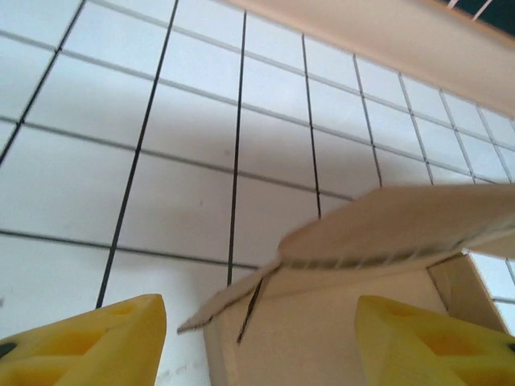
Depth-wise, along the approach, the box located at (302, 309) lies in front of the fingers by 0.147 metres.
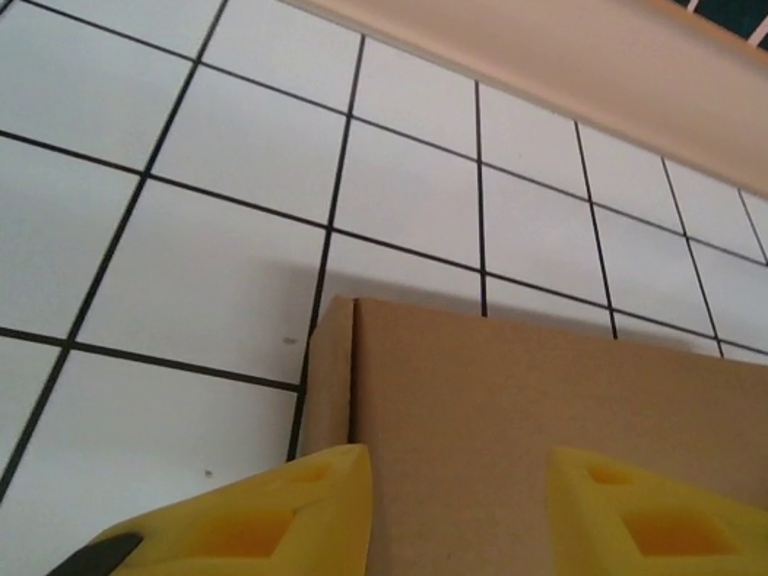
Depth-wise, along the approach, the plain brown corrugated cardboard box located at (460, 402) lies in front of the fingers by 0.123 metres.
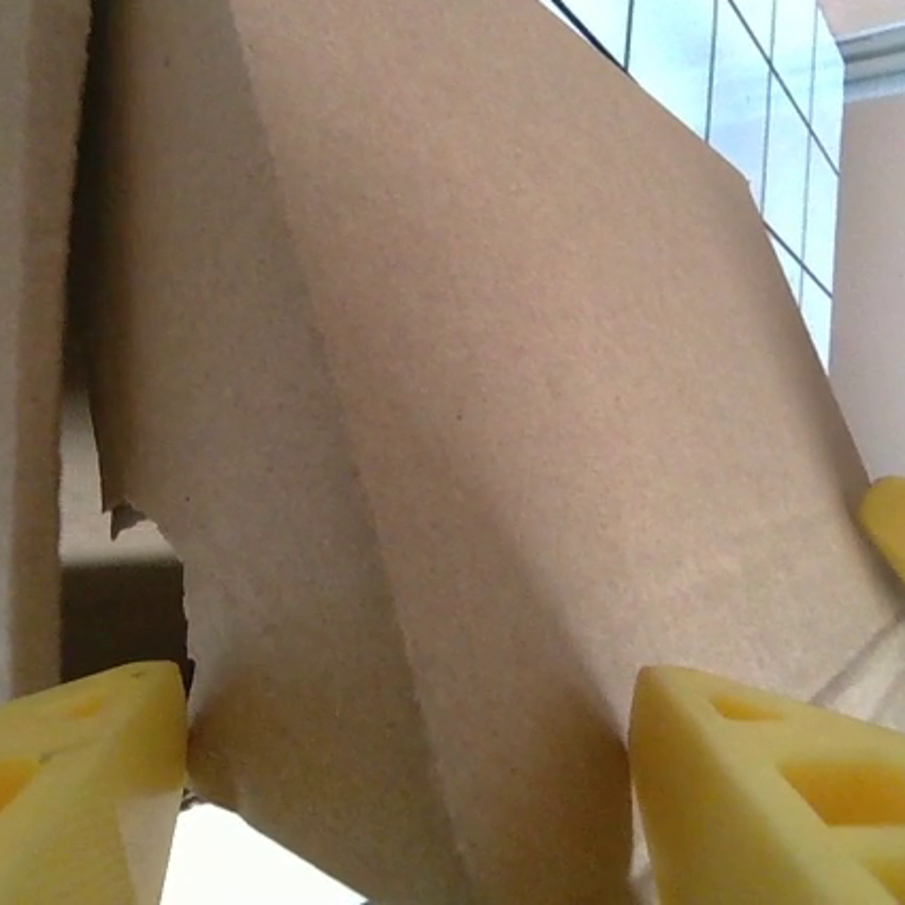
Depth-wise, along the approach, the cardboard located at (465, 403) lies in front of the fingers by 0.022 metres.
